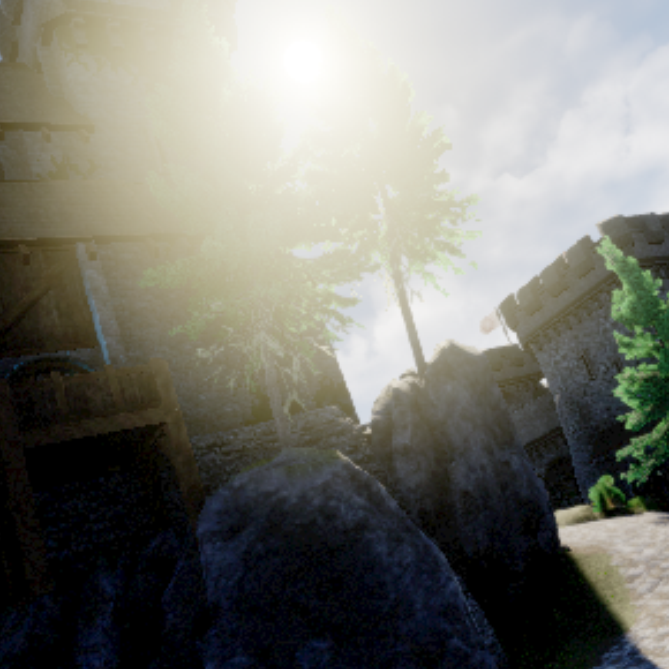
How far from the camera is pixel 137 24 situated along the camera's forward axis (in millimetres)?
28275

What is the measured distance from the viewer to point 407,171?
22.2m

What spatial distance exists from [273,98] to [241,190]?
3718 millimetres

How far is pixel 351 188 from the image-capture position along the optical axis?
71.9 feet

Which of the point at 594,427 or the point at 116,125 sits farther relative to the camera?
the point at 594,427

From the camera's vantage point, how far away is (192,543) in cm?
1531

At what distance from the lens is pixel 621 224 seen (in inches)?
1606

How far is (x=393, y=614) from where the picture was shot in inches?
548

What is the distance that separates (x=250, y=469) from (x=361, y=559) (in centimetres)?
280

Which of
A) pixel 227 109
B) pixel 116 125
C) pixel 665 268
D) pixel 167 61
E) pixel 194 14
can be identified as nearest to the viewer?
pixel 227 109

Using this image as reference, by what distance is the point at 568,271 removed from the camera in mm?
44230

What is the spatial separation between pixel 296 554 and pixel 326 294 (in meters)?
7.37

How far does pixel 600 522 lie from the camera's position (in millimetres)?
26056

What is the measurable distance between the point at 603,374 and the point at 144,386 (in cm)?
3431

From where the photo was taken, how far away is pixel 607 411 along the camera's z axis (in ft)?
143

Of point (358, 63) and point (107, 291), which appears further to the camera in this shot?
point (358, 63)

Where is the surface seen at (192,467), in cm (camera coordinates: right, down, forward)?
(-281, 272, 1539)

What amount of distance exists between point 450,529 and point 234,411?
6.56 m

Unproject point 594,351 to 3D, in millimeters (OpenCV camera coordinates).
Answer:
(16070, 1095, 43955)

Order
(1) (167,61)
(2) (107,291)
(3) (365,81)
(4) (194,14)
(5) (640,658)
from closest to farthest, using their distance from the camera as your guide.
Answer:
(5) (640,658) → (2) (107,291) → (4) (194,14) → (3) (365,81) → (1) (167,61)

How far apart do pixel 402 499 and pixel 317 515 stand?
18.6 ft

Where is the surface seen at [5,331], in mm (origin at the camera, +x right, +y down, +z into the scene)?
(-7666, -47, 18561)
